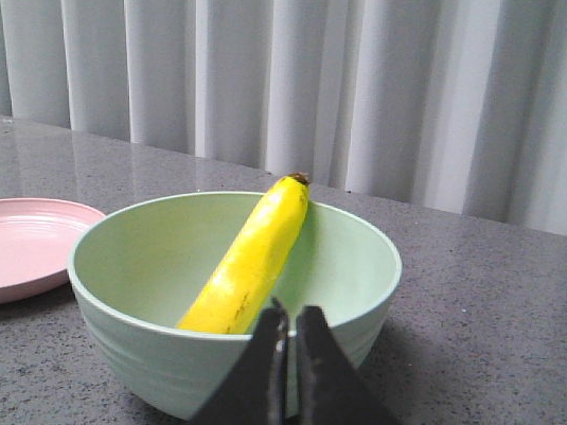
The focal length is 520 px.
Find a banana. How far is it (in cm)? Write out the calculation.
Pixel: (238, 286)
Edges: (231, 244), (278, 275)
Span in the image = √((278 − 231)² + (275 − 244)²) = 56 px
Real span ≈ 3.9 cm
Depth = focal length × real span / span in the image = 520 × 3.9 / 56 = 36.2 cm
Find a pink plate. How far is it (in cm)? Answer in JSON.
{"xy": [7, 245], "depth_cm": 50.7}
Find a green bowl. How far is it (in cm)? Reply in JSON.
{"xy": [140, 266], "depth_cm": 36.9}
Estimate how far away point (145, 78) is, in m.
0.886
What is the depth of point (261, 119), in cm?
82.5
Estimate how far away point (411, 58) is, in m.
0.675
